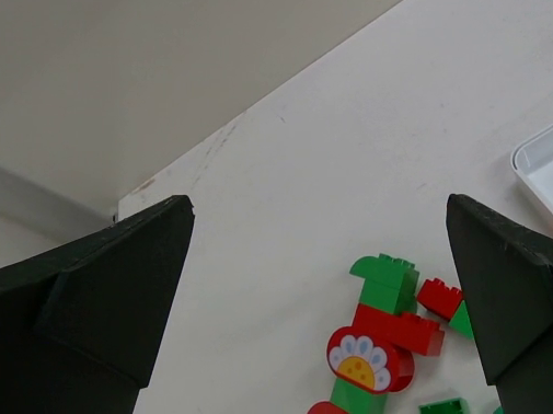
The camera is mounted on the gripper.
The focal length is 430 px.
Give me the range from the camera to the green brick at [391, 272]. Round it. 0.34 meters.
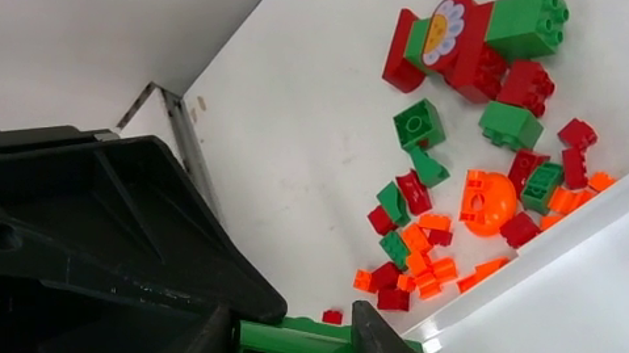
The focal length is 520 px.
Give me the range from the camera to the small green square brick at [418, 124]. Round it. 0.42 meters.
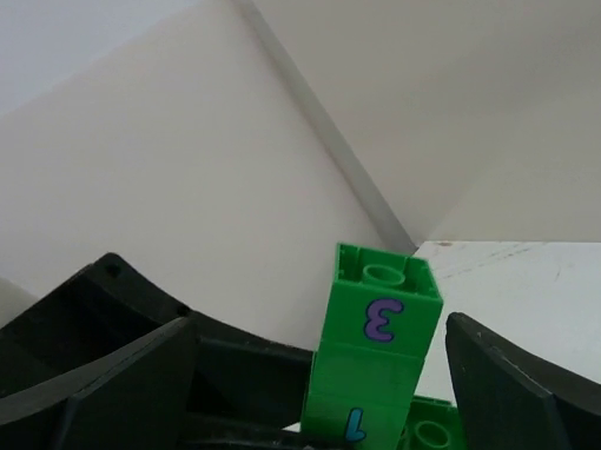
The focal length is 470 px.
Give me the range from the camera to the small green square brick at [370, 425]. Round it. 0.14 meters.
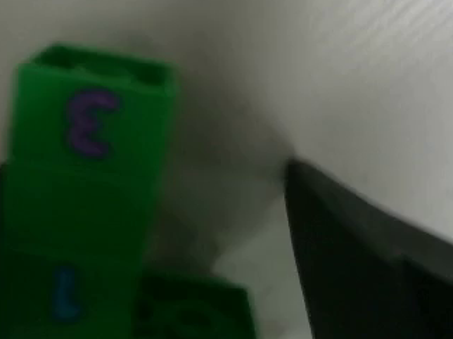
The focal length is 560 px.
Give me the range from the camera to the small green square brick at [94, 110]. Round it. 0.10 meters.
